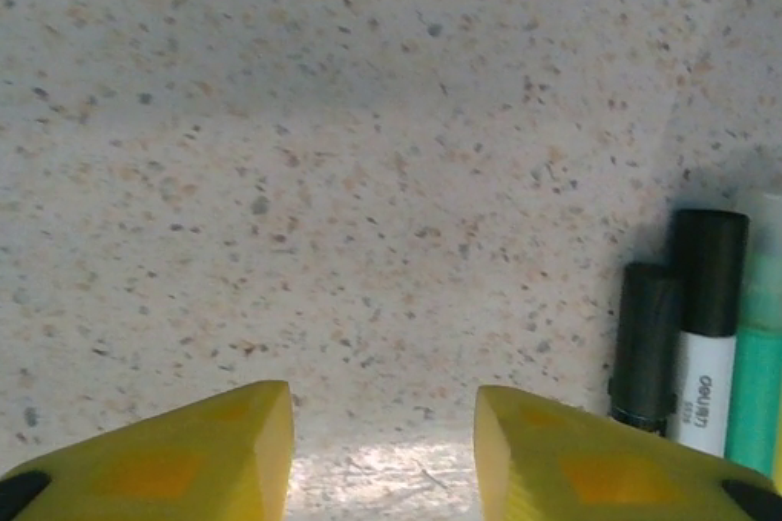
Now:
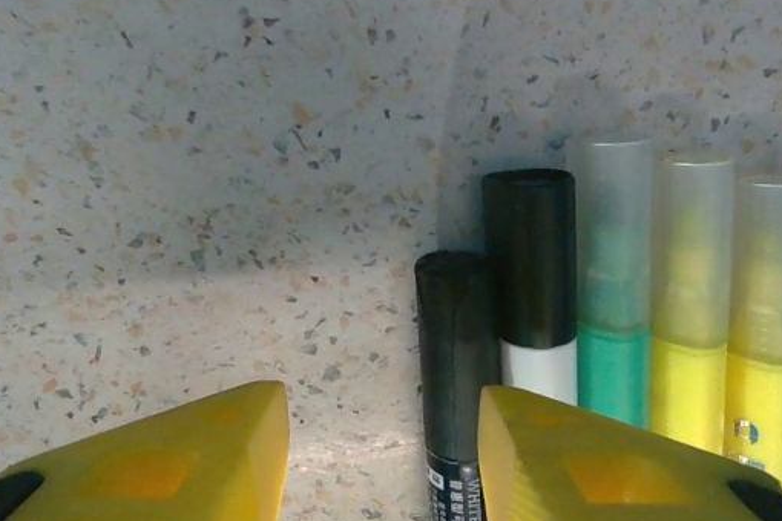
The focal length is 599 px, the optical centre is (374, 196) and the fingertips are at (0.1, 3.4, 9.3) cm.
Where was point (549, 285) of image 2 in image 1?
[724, 292]
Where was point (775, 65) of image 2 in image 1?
out of view
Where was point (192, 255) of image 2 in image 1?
[460, 247]
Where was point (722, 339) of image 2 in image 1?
out of view
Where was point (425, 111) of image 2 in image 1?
[639, 160]
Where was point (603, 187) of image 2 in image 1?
[767, 227]
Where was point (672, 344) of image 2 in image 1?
out of view
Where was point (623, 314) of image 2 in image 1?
[772, 319]
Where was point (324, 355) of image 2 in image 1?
[540, 332]
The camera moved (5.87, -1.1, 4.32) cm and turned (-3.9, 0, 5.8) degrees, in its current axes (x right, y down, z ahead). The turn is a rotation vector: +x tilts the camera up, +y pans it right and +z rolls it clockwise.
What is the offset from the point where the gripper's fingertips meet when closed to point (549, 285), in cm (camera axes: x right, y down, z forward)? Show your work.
In image 1: (724, 292)
Lens distortion: small
With the camera's turn undone = (724, 292) rotated by (3.9, 0, -5.8) degrees = (728, 215)
Disparity in x = 728 − 549 = 179 px
Pixels from centre = 728 − 374 = 354 px
Depth = (focal length × move right − pixels from centre × move ahead) / disparity = (599 × 5.87 − 354 × 4.32) / 179 = (3516.13 − 1529.28) / 179 = 1986.85 / 179 = 11.1 cm
Right of the camera = (x − centre x) × depth / focal length = (549 − 374) × 11.1 / 599 = 3.2 cm
Down from the camera = (y − centre y) × depth / focal length = (285 − 196) × 11.1 / 599 = 1.6 cm
Offset = (right, down, depth) − fingertips = (3.2, 1.6, 11.1) − (0.1, 3.4, 9.3) = (3.1, -1.8, 1.8) cm
Between the fingers? no
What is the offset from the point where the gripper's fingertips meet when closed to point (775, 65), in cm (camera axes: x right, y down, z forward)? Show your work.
In image 1: out of view, so can't triangulate
Depth by eye ≈ 11.4 cm
Right of the camera = (x − centre x) × depth / focal length = (775 − 374) × 11.4 / 599 = 7.6 cm
Down from the camera = (y − centre y) × depth / focal length = (65 − 196) × 11.4 / 599 = -2.5 cm
Offset = (right, down, depth) − fingertips = (7.6, -2.5, 11.4) − (0.1, 3.4, 9.3) = (7.5, -5.9, 2.1) cm
Between the fingers? no
